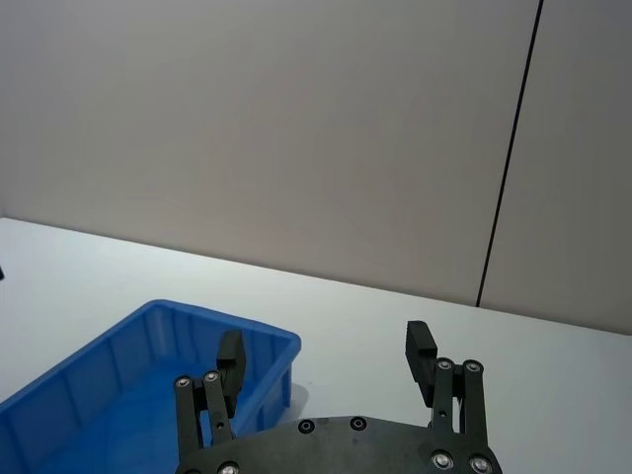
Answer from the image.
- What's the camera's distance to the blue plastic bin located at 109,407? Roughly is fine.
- roughly 0.37 metres
